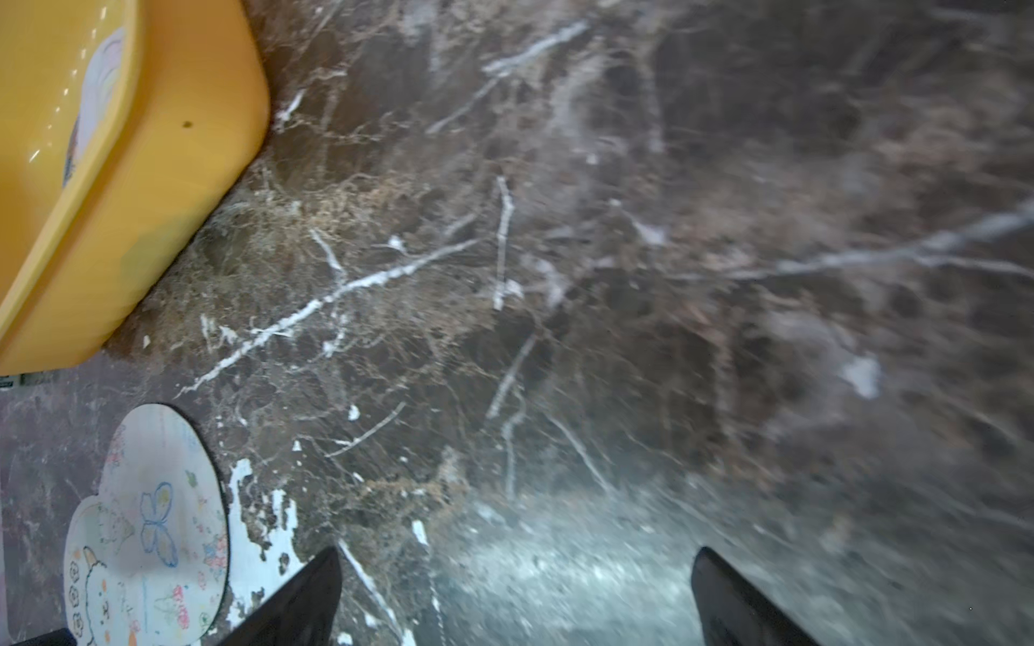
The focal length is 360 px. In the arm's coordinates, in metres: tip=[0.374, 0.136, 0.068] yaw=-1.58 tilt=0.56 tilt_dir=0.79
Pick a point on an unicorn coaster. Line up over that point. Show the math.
Unicorn coaster: pixel (145, 543)
Where the gripper would land: (575, 443)
Gap right in the picture ~ -0.339 m
Gap up in the picture ~ -0.127 m
Picture right, in the arm's axes = (cos(yaw), sin(yaw)) = (cos(-1.58), sin(-1.58)) = (-0.009, -1.000)
Picture up, in the arm's axes = (-sin(yaw), cos(yaw)) = (1.000, -0.009)
Move = gap right * picture right + gap up * picture up = -0.339 * (-0.009, -1.000) + (-0.127) * (1.000, -0.009) = (-0.124, 0.340) m
New position = tip + move = (0.374, 0.136) + (-0.124, 0.340) = (0.250, 0.476) m
Length of the move = sqrt((-0.124)**2 + 0.340**2) = 0.362 m
Already lined up (within 0.02 m)? 0.362 >= 0.02, so no
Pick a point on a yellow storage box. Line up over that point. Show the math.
Yellow storage box: pixel (134, 106)
Where the gripper would land: (575, 443)
Gap right in the picture ~ -0.188 m
Gap up in the picture ~ 0.135 m
Picture right, in the arm's axes = (cos(yaw), sin(yaw)) = (cos(-1.58), sin(-1.58)) = (-0.009, -1.000)
Picture up, in the arm's axes = (-sin(yaw), cos(yaw)) = (1.000, -0.009)
Move = gap right * picture right + gap up * picture up = -0.188 * (-0.009, -1.000) + 0.135 * (1.000, -0.009) = (0.137, 0.187) m
New position = tip + move = (0.374, 0.136) + (0.137, 0.187) = (0.511, 0.323) m
Length of the move = sqrt(0.137**2 + 0.187**2) = 0.232 m
Already lined up (within 0.02 m)? 0.232 >= 0.02, so no
